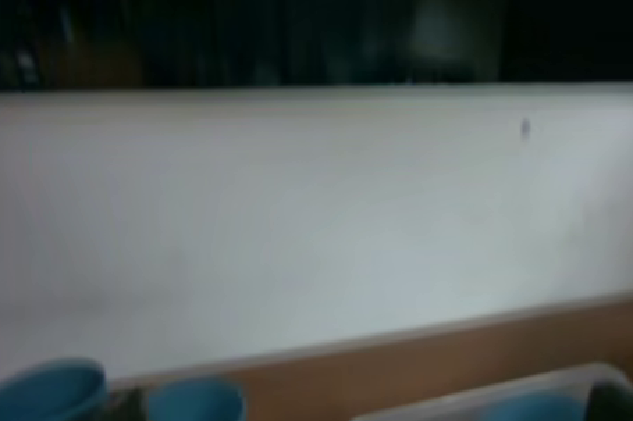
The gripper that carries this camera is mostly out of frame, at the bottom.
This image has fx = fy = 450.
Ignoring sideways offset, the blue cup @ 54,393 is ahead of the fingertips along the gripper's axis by 0.222 meters.
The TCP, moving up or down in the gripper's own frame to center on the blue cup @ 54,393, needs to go 0.213 meters down.
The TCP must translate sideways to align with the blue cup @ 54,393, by 0.277 meters left.
